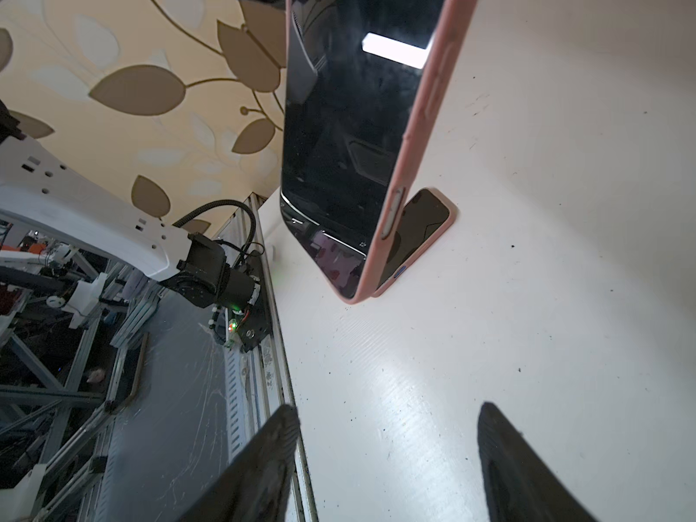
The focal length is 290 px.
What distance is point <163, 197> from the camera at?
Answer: 28.9 in
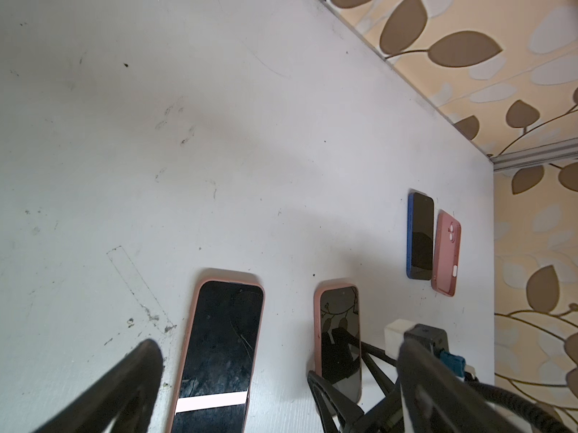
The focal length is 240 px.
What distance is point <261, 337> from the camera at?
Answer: 10.6 in
